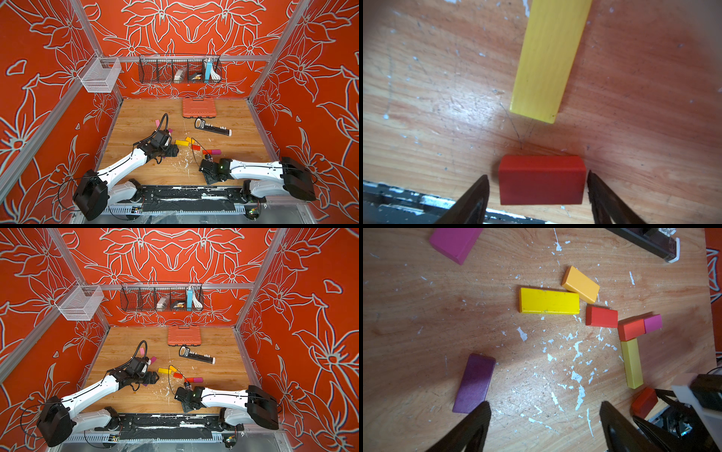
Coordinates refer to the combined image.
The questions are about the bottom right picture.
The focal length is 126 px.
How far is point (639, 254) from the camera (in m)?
0.270
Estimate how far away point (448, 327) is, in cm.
14.3
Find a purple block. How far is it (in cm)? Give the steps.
Position in the image: (474, 383)
Endpoints: (461, 381), (487, 389)
Size in pixels = sqrt((487 - 461)**2 + (389 - 381)**2) = 27 px
True size ~ 2.8 cm
Distance = focal length * true size / size in pixels = 126 * 2.8 / 27 = 13.1 cm
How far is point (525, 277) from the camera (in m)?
0.176
